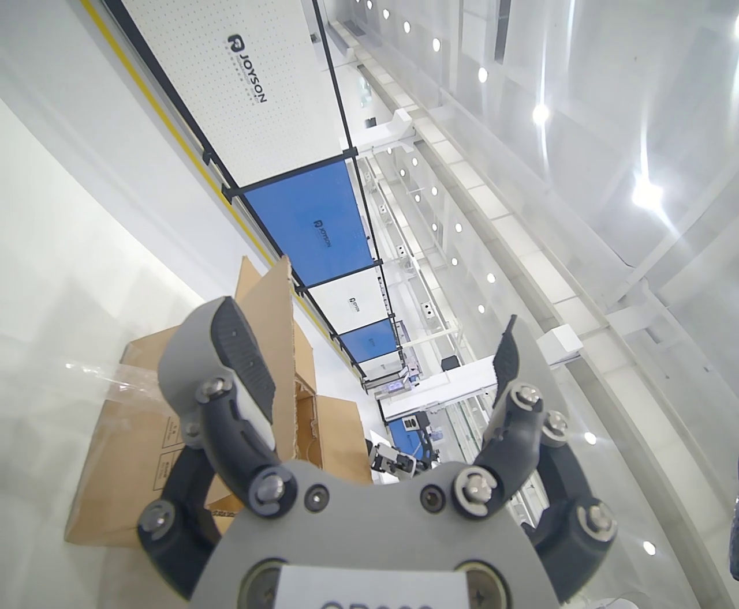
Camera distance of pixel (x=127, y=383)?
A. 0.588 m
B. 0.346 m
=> B. 0.346 m
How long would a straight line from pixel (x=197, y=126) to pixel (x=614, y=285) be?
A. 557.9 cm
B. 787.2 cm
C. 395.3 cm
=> B. 787.2 cm
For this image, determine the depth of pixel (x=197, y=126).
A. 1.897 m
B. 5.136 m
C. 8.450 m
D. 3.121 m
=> A. 1.897 m
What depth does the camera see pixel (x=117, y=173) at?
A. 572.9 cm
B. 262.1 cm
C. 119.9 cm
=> C. 119.9 cm
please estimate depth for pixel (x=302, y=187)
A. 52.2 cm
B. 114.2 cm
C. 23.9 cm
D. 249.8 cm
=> D. 249.8 cm
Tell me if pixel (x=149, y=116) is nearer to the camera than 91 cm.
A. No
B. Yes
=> A. No
